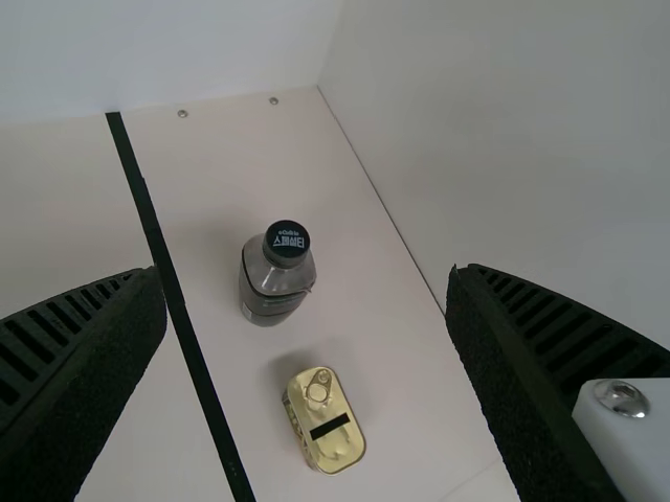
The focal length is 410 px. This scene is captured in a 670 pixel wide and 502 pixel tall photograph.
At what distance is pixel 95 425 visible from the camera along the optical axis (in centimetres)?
7.9

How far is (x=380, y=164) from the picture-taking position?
597 millimetres

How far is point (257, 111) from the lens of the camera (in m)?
0.625

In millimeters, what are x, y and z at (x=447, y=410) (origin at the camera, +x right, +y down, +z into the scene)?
(135, 194, 495)

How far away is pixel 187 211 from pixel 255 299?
7.66 inches

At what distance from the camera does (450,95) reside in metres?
0.451

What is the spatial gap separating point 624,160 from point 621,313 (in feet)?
0.432

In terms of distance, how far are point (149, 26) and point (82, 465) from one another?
531 mm

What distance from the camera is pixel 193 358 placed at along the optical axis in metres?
0.444

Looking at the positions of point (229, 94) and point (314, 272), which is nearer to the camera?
point (314, 272)

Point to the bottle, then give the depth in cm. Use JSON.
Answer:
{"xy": [274, 290], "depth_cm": 37.5}

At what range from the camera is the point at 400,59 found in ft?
1.643

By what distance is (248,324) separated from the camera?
0.477 meters

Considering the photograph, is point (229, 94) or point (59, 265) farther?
point (229, 94)

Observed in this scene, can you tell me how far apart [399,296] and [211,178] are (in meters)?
0.296

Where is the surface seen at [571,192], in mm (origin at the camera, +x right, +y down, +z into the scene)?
(210, -51, 364)

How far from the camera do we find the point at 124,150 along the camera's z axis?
534 mm

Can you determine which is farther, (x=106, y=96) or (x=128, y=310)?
(x=106, y=96)
